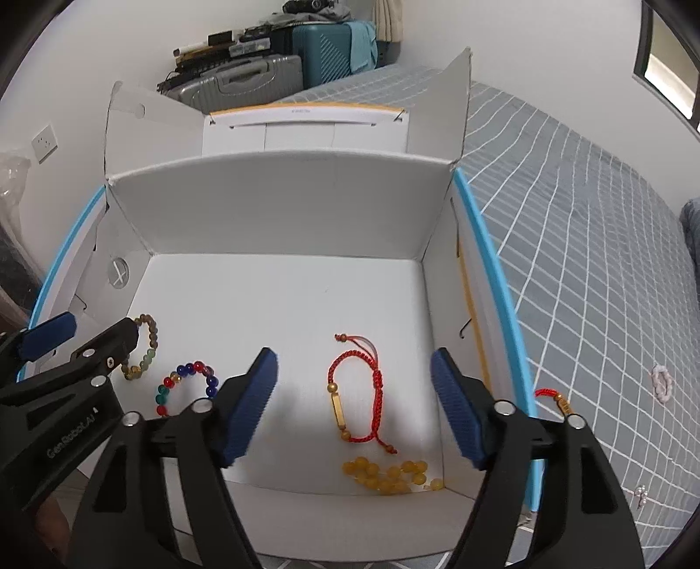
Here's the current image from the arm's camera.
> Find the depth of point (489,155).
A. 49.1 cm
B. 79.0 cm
A
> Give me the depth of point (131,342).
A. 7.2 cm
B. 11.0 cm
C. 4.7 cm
B
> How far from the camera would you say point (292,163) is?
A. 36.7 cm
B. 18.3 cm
B
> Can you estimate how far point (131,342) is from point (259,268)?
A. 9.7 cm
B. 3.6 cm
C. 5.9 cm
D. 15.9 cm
D
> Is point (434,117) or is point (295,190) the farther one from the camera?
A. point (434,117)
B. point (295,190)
A
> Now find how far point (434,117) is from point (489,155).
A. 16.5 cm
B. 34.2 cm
B
